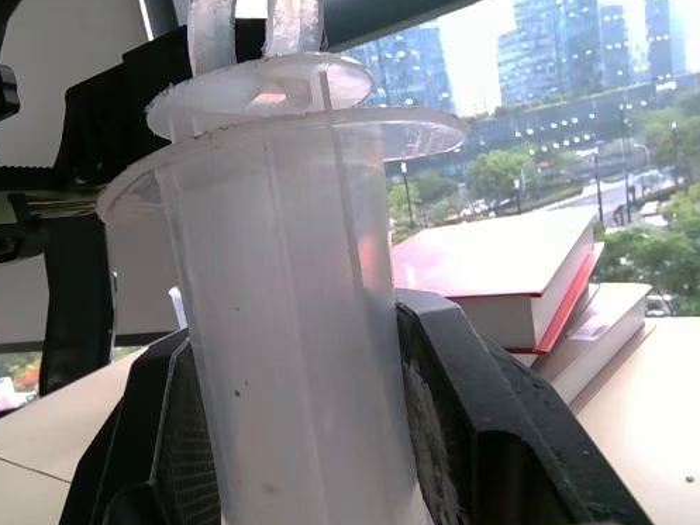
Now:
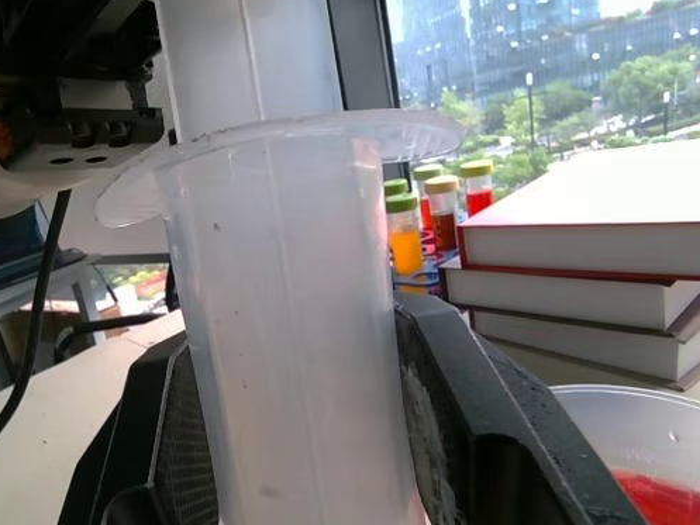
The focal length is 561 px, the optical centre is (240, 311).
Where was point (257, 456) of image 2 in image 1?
moved
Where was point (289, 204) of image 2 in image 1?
moved
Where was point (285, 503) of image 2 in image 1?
moved
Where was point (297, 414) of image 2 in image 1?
moved
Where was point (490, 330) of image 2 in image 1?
hidden
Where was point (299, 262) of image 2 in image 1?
moved
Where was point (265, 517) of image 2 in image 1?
moved
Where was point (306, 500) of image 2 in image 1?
moved
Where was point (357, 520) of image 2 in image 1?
moved
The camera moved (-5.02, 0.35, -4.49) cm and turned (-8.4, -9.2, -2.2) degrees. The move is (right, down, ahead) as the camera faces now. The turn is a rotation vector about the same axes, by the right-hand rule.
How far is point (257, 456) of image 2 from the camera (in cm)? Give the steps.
In image 1: it moved, so can't triangulate
Estimated depth ≈ 8.4 cm
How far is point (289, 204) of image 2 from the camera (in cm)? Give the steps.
In image 1: it moved, so can't triangulate
Estimated depth ≈ 7.6 cm
